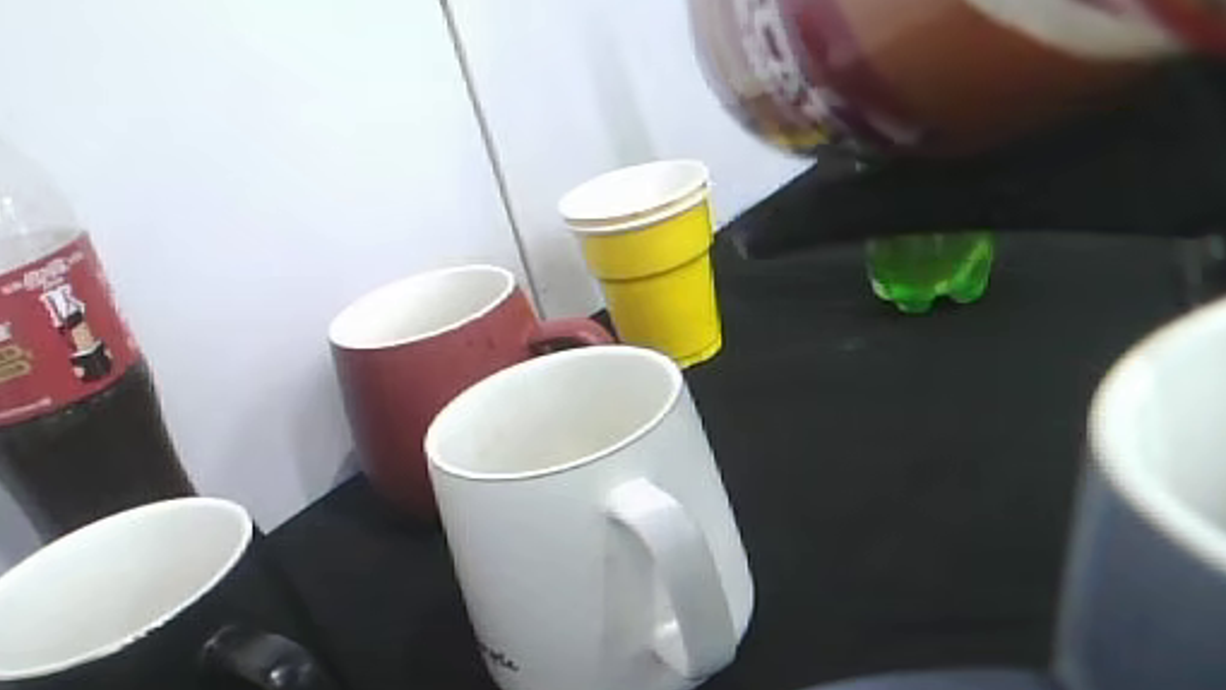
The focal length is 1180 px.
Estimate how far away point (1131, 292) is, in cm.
51.9
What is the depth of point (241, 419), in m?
0.509
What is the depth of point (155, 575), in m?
0.360
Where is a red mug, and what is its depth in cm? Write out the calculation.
Location: (436, 373)
Opposite edges: (356, 447), (515, 283)
Span in pixels = √((515 - 356)² + (447 - 283)²) = 228 px
Real span ≈ 9.4 cm
Distance from the camera = focal length × real span / span in pixels = 1180 × 9.4 / 228 = 48.6 cm
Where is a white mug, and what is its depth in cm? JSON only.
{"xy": [580, 530], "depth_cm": 32.8}
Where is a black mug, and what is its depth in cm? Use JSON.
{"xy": [123, 686], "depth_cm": 29.9}
